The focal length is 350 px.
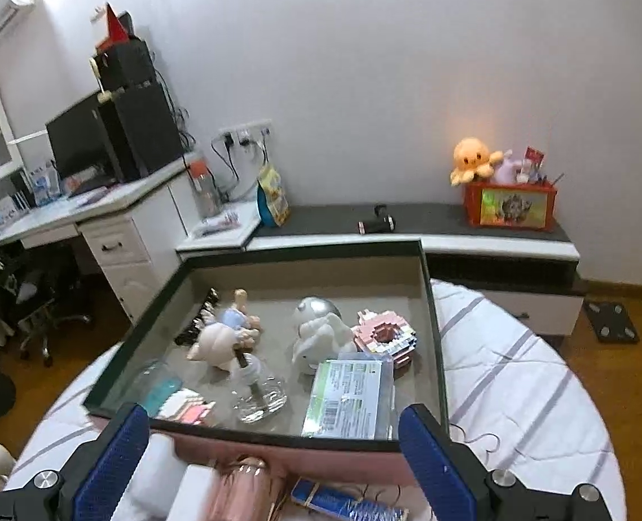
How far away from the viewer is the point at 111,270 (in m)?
1.209

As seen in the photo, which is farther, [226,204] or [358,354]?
[226,204]

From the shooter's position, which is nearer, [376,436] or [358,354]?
[376,436]

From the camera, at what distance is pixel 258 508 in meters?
0.166

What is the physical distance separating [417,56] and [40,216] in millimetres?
1875

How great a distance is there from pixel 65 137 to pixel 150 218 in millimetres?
862

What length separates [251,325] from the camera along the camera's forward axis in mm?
343

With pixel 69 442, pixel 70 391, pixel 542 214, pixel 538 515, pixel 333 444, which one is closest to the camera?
pixel 538 515

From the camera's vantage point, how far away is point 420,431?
3.61 inches

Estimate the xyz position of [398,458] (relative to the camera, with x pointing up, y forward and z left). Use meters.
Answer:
(-0.112, 0.176, -0.049)

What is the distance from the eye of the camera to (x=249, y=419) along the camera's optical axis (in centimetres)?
25.7

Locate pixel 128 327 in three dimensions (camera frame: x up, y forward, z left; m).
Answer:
(-0.331, 1.614, 1.013)

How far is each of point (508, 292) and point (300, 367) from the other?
997mm

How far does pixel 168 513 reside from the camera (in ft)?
0.550

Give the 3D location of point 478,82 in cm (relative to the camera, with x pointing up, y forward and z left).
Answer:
(67.4, 107.8, -59.8)

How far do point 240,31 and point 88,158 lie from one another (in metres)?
0.954

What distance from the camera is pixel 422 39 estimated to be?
1.045m

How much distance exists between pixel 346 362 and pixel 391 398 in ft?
0.155

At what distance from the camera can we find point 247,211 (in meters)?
1.440

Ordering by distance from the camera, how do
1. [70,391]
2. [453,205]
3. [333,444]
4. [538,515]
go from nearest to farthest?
[538,515] → [333,444] → [70,391] → [453,205]

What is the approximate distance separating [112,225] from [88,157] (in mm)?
644

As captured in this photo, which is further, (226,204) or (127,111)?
(226,204)

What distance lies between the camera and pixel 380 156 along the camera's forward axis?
132.7cm
